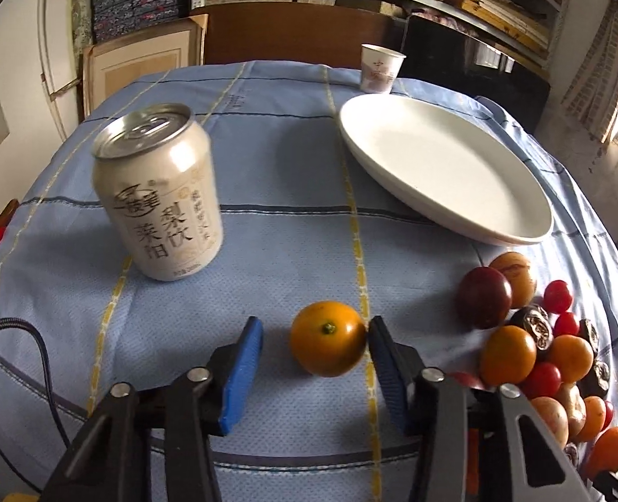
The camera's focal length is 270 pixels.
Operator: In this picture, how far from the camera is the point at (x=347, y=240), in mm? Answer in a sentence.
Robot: The estimated depth of the point at (x=347, y=240) from the camera is 185 millimetres.
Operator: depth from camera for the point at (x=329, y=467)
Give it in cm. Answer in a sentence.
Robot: Seen from the camera, the point at (x=329, y=467) lies at a depth of 9.8 centimetres.
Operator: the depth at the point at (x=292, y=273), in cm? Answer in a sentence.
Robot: The z-distance from the camera to the point at (x=292, y=273) is 16.5 centimetres.
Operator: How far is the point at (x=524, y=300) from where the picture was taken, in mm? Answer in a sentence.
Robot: From the lens, the point at (x=524, y=300) is about 145 millimetres away.
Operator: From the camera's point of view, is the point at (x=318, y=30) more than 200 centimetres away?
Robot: no
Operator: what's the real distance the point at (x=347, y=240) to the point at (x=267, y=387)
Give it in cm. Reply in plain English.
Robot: Straight-line distance, the point at (x=347, y=240) to the point at (x=267, y=387): 10.9 centimetres.
